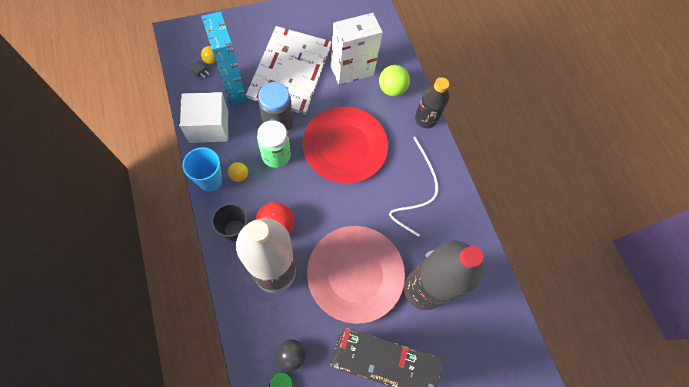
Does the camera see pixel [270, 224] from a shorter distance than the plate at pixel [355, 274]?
Yes
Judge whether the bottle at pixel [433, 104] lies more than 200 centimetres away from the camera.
No
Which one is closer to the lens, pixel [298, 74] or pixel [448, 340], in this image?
Pixel [448, 340]
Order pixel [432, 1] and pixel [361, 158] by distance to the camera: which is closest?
Pixel [361, 158]
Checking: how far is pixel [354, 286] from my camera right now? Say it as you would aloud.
Ninety-four centimetres
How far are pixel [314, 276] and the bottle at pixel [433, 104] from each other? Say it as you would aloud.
Forty-six centimetres
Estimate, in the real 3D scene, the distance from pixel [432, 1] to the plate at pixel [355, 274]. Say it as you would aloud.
One hundred seventy-three centimetres
